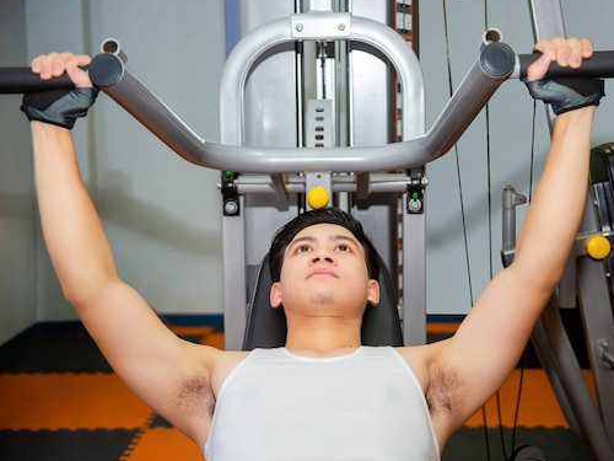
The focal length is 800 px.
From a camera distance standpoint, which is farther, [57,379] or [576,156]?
[57,379]

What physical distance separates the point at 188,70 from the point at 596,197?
2.75 meters

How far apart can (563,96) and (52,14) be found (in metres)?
3.65

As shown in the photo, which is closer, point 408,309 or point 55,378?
point 408,309

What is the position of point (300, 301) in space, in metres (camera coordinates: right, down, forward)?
(-0.01, 0.14, 1.62)

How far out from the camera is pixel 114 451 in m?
2.96

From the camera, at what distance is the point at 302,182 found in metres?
1.94

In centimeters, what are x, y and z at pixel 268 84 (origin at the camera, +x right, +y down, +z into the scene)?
(-10, -39, 214)

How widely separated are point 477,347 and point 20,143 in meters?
3.48

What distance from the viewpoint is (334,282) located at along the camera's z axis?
162 centimetres

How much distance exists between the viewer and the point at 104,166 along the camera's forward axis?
14.8ft

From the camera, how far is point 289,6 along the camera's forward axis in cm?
215

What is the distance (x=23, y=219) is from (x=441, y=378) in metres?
3.39

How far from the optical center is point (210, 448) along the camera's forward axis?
1503mm

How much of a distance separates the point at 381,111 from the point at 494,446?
4.69ft

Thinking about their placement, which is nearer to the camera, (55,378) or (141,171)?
(55,378)

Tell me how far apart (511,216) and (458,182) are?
1.16 meters

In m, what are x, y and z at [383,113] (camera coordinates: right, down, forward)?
(0.21, -0.31, 2.14)

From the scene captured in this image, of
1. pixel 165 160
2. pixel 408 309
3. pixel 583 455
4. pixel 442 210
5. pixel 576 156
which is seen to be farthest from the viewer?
pixel 165 160

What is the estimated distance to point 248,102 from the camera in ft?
7.10

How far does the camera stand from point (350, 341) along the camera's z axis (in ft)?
5.42

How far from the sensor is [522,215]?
3545 mm

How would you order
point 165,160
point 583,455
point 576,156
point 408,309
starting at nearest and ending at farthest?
point 576,156 → point 408,309 → point 583,455 → point 165,160
